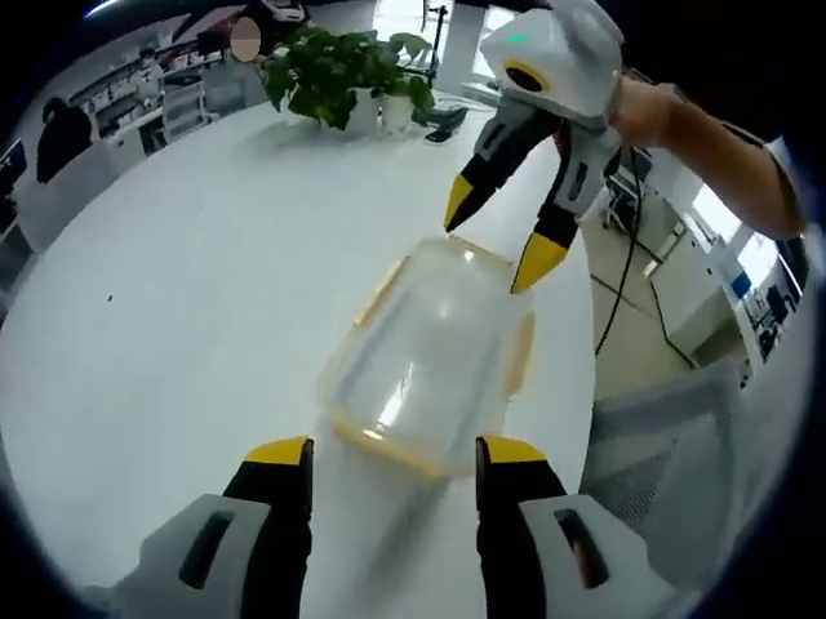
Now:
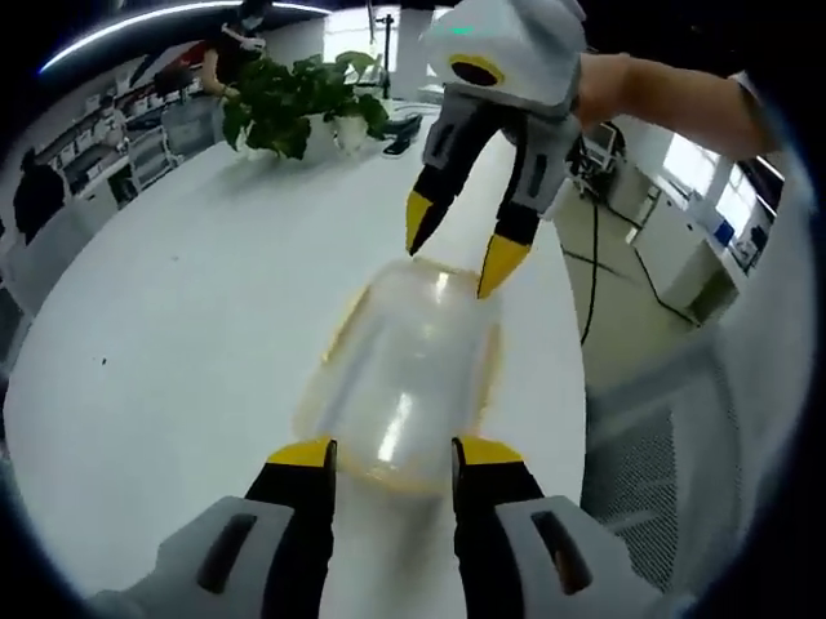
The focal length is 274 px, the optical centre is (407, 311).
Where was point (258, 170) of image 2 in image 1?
[298, 136]
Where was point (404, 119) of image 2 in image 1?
[449, 109]
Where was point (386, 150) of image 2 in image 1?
[428, 136]
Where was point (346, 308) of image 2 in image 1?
[378, 277]
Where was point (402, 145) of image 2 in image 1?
[444, 134]
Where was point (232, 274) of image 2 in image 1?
[263, 228]
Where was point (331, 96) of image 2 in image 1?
[381, 72]
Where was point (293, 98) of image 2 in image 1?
[344, 69]
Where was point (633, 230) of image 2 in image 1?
[652, 263]
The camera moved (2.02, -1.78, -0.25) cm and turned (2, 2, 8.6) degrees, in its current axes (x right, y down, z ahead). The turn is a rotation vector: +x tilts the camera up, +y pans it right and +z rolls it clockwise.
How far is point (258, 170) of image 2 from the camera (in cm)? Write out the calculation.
Match in image 1: (298, 136)
Lens distortion: too large to triangulate
Depth by eye ≈ 52.7 cm
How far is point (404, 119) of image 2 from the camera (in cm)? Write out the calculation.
Match in image 1: (449, 109)
Lens distortion: too large to triangulate
Depth by eye ≈ 67.6 cm
